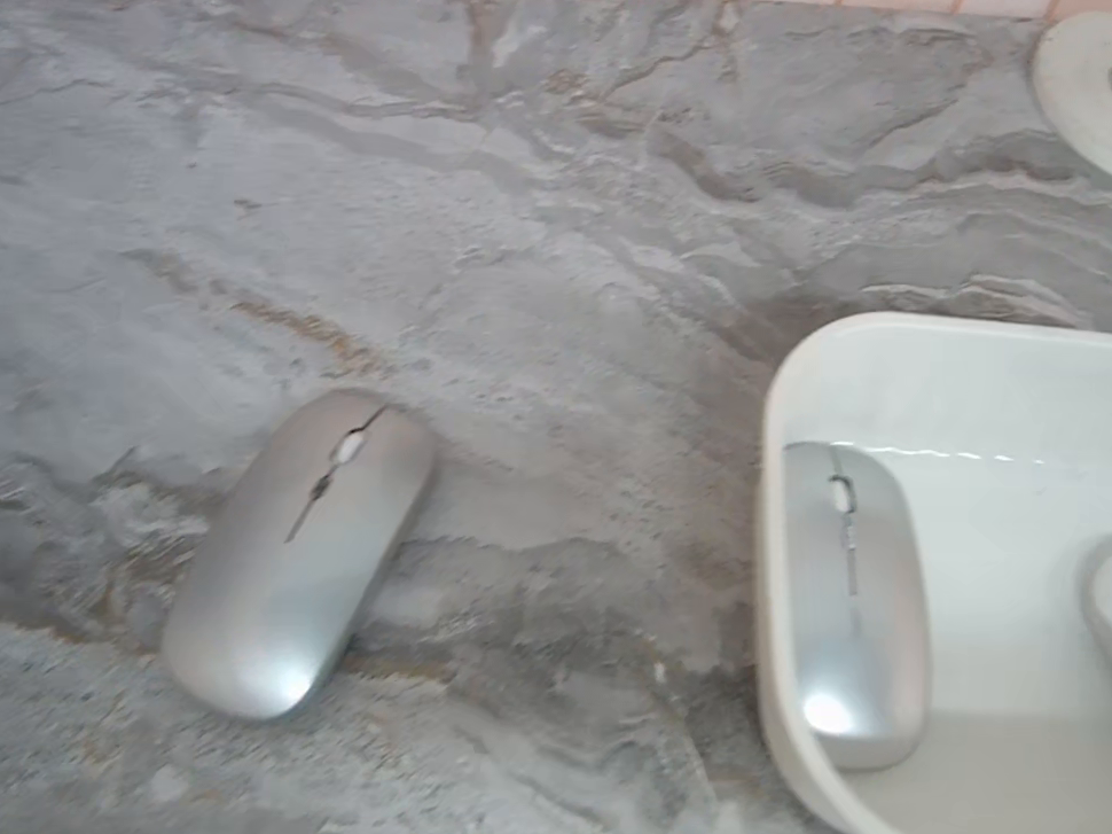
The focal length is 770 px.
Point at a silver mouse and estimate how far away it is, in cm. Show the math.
Pixel: (296, 552)
Edge pixels: (220, 512), (370, 593)
Size in the image = √((370 - 220)² + (593 - 512)²) = 170 px
True size ≈ 5.6 cm
Distance from the camera = focal length · true size / size in the image = 770 · 5.6 / 170 = 25.4 cm
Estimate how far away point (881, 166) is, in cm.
38.6
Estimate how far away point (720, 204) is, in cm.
36.4
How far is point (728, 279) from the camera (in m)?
0.35
